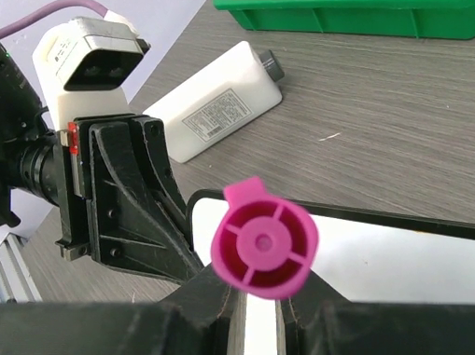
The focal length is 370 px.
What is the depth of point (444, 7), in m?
0.31
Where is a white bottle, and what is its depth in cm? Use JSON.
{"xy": [234, 88], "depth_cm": 41.0}
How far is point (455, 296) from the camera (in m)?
0.14
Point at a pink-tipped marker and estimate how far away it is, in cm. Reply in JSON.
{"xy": [265, 239], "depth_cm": 6.4}
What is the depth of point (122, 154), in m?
0.23
